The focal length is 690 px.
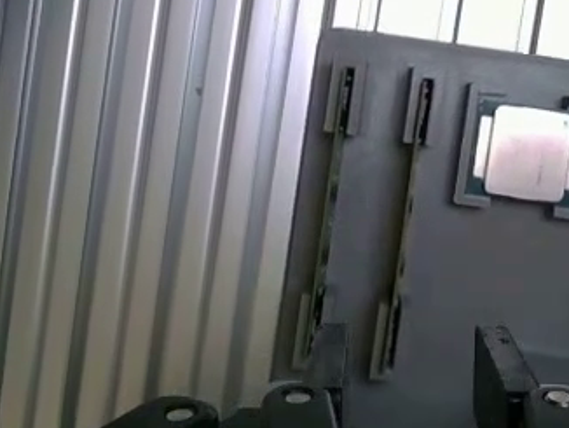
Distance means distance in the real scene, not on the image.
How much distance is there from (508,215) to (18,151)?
0.807 ft

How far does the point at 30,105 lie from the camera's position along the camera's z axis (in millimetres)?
354

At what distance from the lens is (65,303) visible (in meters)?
0.36

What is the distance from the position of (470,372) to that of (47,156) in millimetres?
235

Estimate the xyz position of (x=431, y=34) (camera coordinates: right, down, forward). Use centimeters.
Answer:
(7.2, -8.8, 32.4)

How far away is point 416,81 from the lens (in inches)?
11.76

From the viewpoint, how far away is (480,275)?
33.1 centimetres

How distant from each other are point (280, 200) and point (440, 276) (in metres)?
0.09

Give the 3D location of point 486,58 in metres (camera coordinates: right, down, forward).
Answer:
(0.096, -0.074, 0.316)

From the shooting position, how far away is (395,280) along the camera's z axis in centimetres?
32.7

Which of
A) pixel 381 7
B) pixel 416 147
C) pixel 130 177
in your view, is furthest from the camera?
pixel 130 177

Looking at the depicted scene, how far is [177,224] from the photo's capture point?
354 millimetres

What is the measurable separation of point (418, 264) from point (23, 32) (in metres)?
0.23

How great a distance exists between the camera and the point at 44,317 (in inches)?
14.35

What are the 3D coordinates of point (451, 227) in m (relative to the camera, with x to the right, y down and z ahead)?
(0.081, 0.007, 0.329)

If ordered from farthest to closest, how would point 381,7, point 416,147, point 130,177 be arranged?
point 130,177
point 381,7
point 416,147

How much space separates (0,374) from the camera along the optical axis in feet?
1.23

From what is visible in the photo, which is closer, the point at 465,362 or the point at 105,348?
the point at 465,362

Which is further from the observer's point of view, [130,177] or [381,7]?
[130,177]

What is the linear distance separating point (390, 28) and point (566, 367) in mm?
182

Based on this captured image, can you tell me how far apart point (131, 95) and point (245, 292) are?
113mm

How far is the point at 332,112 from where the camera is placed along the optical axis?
30.7 cm

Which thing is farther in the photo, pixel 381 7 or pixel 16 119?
pixel 16 119
